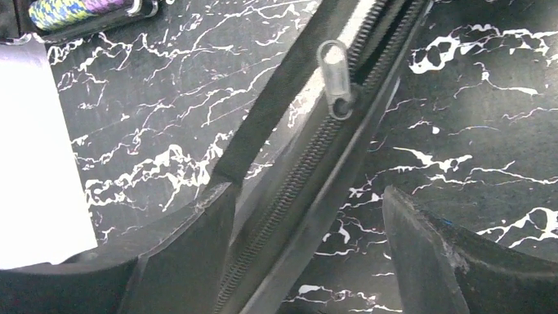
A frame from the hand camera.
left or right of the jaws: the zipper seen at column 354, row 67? Right.
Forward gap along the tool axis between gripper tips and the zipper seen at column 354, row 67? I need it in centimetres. 2.8cm.
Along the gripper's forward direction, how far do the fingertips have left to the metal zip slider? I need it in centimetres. 2.5cm.
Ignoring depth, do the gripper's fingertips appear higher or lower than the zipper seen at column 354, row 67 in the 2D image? Lower.
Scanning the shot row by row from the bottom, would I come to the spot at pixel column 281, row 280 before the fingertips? Yes.
